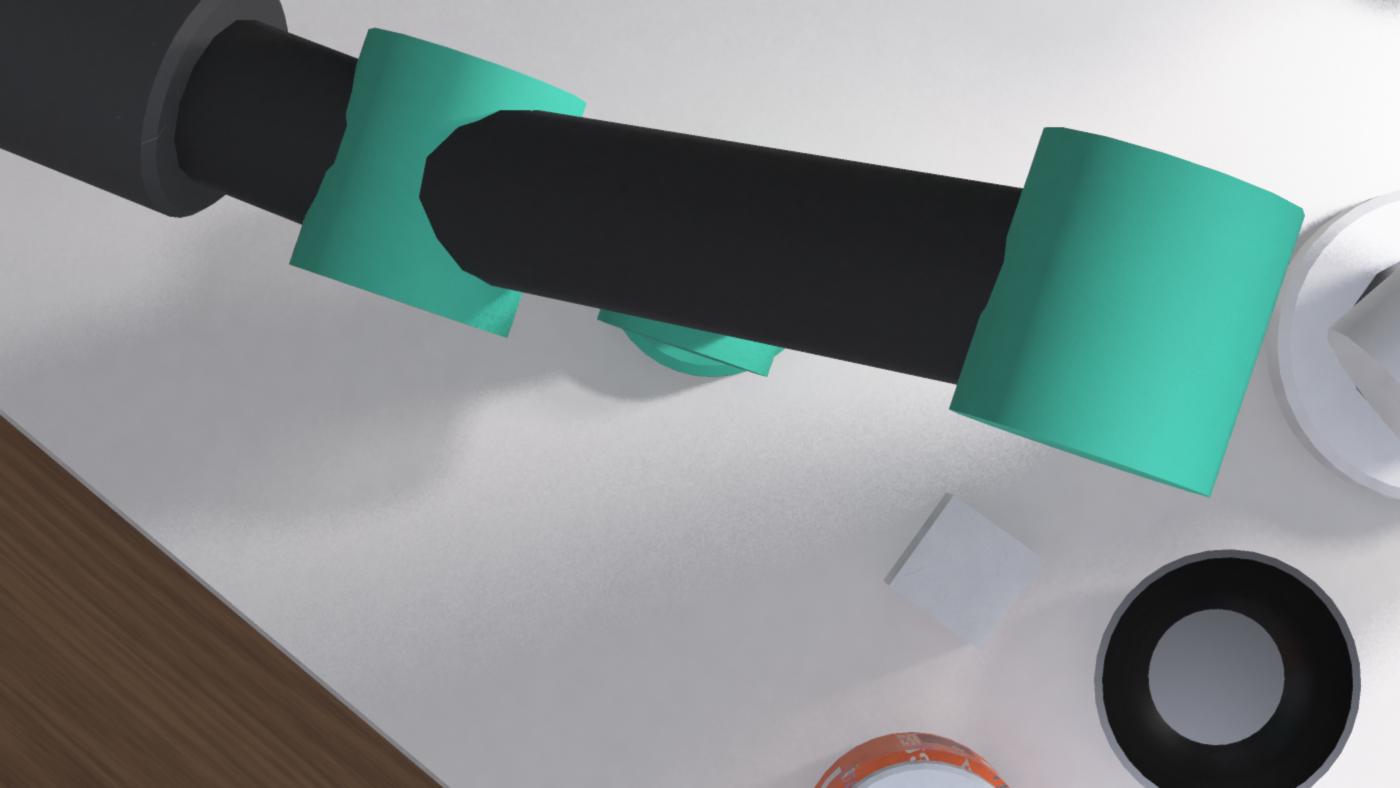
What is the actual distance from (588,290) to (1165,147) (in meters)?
0.511

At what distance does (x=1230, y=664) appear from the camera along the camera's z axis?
4.528 ft

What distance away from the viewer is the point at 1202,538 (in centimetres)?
138.4

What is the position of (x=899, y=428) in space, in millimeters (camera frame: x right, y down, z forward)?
(77, 13, 1384)

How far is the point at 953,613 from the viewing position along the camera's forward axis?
134.3 centimetres

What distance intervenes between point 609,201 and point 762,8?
0.492 metres

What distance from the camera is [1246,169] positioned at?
4.544 feet

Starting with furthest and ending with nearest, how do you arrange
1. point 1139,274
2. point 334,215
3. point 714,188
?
point 334,215 → point 714,188 → point 1139,274

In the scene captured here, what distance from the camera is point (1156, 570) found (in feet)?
4.432

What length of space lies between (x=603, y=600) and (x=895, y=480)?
0.398ft

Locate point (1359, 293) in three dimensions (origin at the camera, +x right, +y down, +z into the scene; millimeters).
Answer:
(247, -38, 1350)

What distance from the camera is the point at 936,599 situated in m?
1.343

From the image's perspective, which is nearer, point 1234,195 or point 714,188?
point 1234,195

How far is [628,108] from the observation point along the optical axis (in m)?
1.385

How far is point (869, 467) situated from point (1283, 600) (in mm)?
165

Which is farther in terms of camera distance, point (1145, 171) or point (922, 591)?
point (922, 591)

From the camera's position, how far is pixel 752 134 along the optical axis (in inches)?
54.53

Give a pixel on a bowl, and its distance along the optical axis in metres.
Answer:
[1227, 675], 1.380 metres
